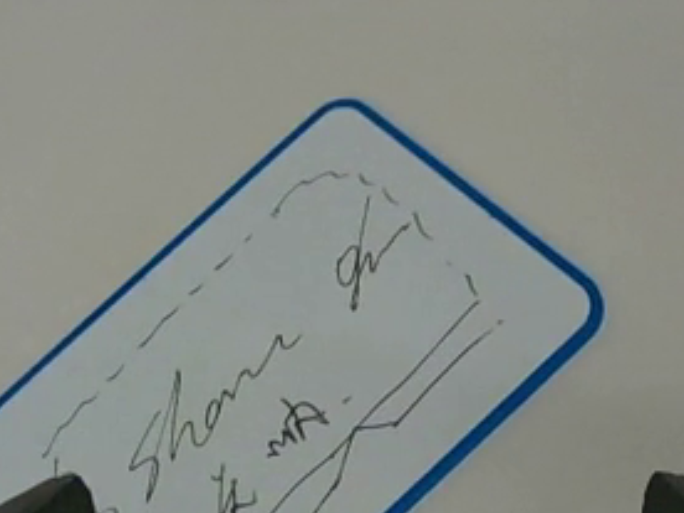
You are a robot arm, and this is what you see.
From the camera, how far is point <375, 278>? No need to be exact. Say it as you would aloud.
Forty-eight centimetres
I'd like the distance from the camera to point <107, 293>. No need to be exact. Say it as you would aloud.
Fifty-four centimetres
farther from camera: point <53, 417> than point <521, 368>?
Yes
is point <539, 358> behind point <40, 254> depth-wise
No
